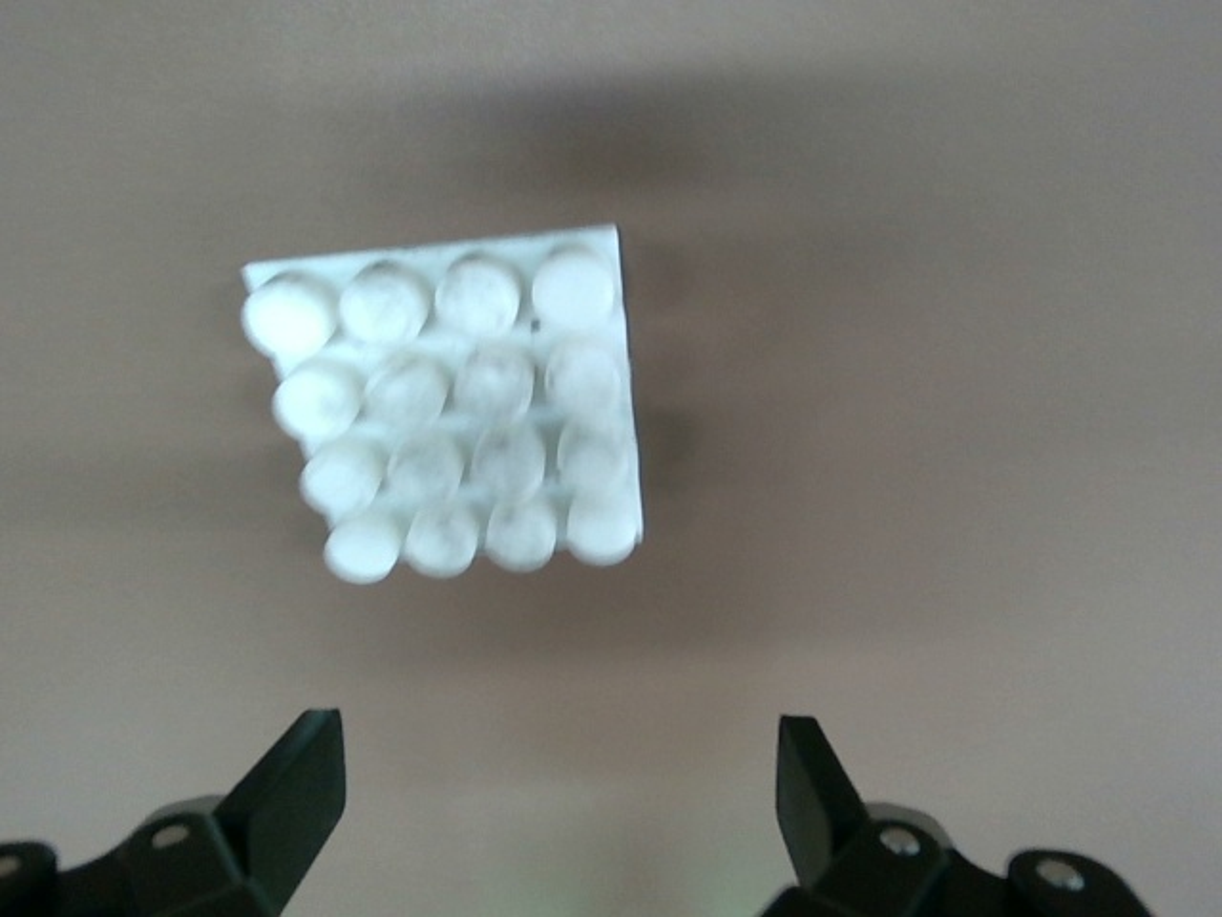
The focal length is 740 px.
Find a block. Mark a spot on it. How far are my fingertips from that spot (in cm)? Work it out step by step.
Where the fingertips would meet: at (567, 730), depth: about 16.4 cm
Block: at (451, 396), depth: about 26.7 cm
Forward = object depth - fingertip depth = 26.7 - 16.4 = 10.3 cm
Right of the fingertips: about -4.9 cm
Down from the fingertips: about -8.3 cm
Distance = sqrt(forward^2 + right^2 + down^2) = sqrt(10.3^2 + (-4.9)^2 + (-8.3)^2) = 14.1 cm
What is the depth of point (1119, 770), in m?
0.39
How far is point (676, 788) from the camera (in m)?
0.40
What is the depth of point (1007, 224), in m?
0.26
